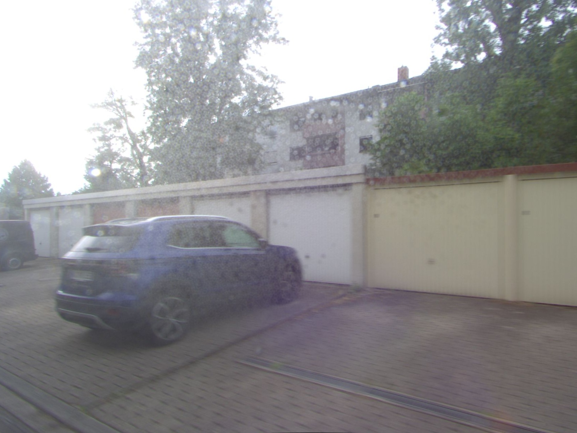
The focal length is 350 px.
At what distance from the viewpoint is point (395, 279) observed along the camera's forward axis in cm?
753

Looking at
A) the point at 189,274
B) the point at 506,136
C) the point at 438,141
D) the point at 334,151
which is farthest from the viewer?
the point at 334,151

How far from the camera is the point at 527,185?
6153mm

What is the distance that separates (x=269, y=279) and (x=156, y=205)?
305 inches

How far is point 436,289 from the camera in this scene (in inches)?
277

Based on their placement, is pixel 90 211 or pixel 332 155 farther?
pixel 332 155

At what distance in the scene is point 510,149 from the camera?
472 inches

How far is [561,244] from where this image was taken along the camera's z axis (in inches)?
229

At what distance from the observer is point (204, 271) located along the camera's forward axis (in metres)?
4.91

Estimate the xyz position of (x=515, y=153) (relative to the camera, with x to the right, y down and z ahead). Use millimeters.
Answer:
(8037, -2126, 12061)

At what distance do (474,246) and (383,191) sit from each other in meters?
2.14

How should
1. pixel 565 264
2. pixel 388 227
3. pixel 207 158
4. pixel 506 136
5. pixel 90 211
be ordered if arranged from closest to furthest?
pixel 565 264 < pixel 388 227 < pixel 506 136 < pixel 90 211 < pixel 207 158

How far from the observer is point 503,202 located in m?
6.36

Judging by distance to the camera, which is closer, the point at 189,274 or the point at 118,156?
the point at 189,274

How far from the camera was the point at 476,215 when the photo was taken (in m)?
6.63

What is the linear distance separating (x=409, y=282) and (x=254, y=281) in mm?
3528

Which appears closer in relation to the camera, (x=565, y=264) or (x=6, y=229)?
(x=565, y=264)

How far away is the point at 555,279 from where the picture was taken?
231 inches

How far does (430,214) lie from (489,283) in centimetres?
169

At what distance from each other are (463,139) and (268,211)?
7.51 metres

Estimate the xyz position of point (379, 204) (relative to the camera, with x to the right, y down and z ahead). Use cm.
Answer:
(204, -26, 780)

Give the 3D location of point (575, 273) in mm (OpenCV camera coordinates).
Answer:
(4887, 939, 5721)

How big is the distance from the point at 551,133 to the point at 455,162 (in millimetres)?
2891
